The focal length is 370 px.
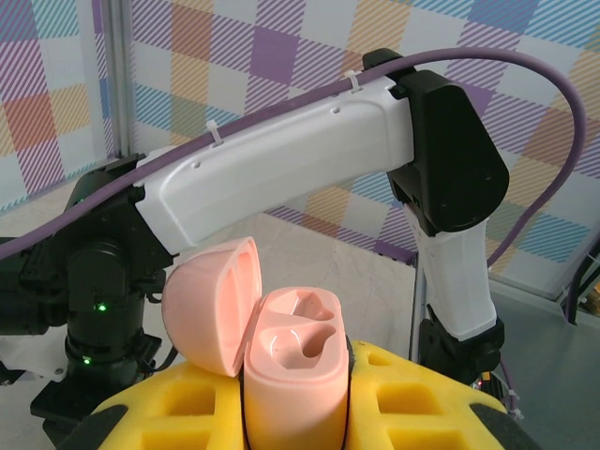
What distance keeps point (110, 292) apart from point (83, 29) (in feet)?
2.26

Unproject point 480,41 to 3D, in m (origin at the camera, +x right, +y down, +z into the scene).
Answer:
(0.298, -0.296, 0.585)

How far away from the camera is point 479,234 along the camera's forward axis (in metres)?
0.32

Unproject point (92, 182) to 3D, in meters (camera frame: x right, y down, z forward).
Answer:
(-0.136, -0.030, 0.246)

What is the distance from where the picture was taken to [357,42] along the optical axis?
0.64 metres

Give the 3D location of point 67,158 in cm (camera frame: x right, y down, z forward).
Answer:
(-47.4, -14.1, 76.3)

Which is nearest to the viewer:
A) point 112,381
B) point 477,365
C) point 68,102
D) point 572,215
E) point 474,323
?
point 112,381

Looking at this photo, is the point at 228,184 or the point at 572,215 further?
the point at 572,215

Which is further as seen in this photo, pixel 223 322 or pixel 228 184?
pixel 228 184

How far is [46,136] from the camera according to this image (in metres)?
0.70

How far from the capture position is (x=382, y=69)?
236 mm

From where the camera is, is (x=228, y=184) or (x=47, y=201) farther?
(x=47, y=201)

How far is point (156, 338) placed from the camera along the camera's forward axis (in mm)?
369

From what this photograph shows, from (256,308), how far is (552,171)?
28.82 inches

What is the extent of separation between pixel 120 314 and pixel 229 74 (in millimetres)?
599

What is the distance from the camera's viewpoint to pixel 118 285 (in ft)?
0.76

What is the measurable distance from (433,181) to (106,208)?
207 millimetres

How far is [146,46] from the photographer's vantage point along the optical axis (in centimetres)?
76.8

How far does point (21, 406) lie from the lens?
392 mm

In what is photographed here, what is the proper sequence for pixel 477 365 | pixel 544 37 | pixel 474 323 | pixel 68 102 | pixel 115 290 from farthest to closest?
pixel 68 102, pixel 544 37, pixel 477 365, pixel 474 323, pixel 115 290

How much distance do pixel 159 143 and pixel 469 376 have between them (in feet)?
2.59

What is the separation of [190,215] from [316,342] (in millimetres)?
175

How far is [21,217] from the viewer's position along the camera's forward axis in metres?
0.63
